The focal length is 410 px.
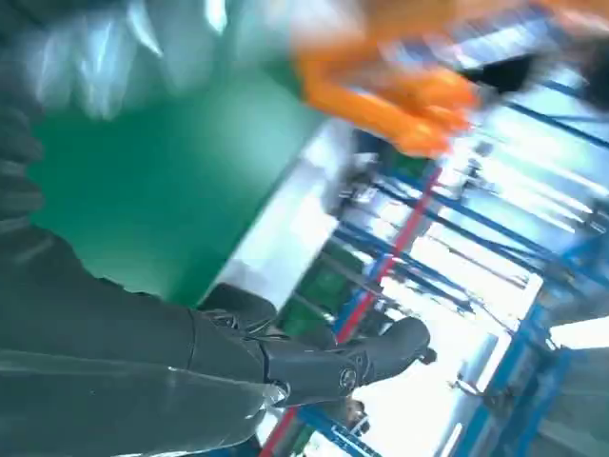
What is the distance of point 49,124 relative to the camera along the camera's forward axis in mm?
373

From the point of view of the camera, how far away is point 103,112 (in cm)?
41.4

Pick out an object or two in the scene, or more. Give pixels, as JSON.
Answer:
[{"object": "green sheet", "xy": [158, 181]}]

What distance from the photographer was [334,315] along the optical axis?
2.598 m

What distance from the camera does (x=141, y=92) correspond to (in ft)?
1.448
